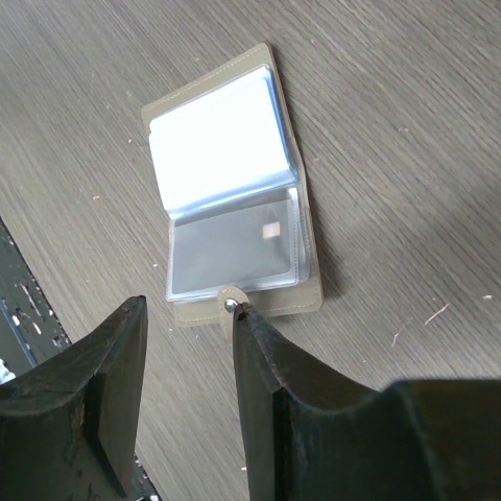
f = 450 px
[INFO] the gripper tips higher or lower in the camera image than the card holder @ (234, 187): lower
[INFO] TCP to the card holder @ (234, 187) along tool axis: 13 cm
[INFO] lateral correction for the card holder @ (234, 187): 3 cm right
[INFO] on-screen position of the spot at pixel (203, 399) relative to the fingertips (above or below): below
